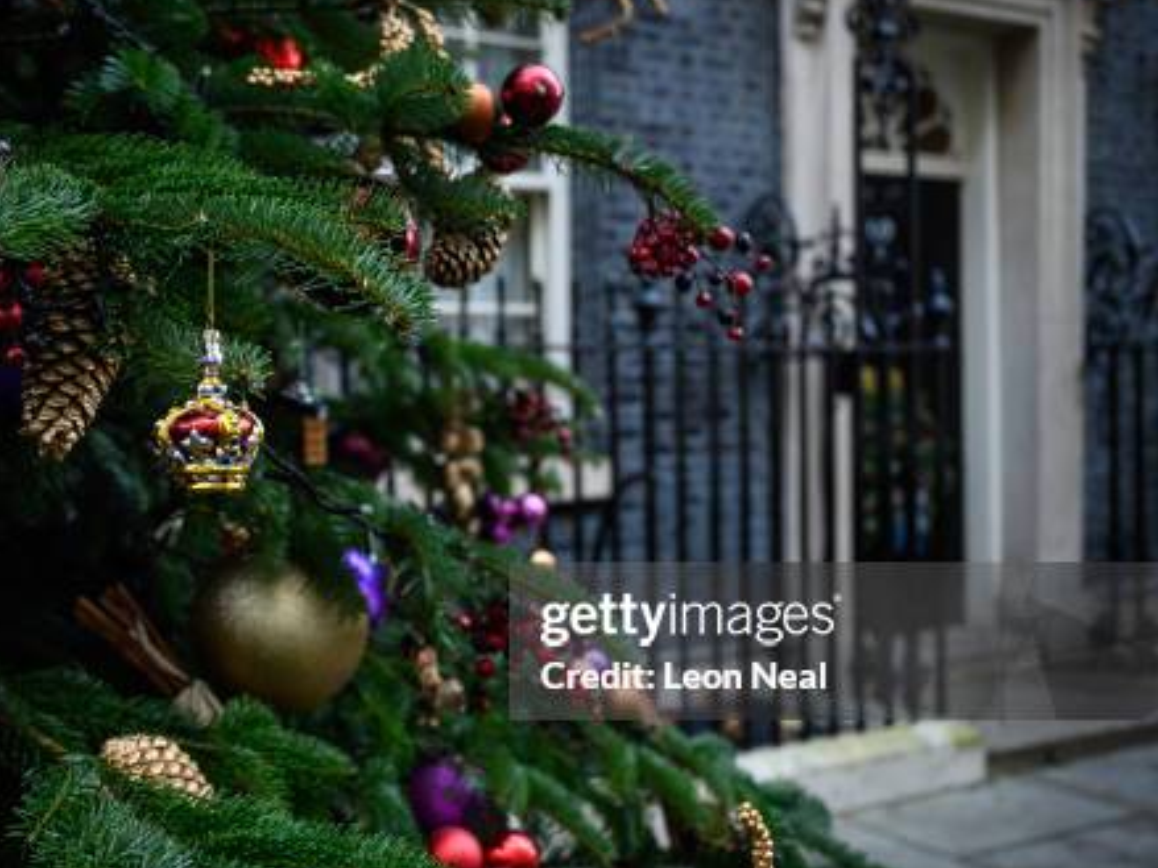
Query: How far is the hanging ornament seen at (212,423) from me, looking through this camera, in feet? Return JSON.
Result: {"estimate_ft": 3.8}
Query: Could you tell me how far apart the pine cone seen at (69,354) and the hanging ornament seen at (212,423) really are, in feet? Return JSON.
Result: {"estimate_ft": 0.3}
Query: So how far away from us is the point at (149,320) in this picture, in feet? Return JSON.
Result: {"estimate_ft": 3.9}
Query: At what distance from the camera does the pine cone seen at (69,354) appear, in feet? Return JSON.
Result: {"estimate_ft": 3.9}
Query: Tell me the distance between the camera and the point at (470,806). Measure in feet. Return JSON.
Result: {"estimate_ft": 5.5}
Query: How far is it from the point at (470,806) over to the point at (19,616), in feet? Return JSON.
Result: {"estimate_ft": 1.3}
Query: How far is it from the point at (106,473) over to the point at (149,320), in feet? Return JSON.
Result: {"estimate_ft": 1.4}
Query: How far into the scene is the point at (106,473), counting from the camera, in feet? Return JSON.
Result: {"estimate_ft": 5.3}
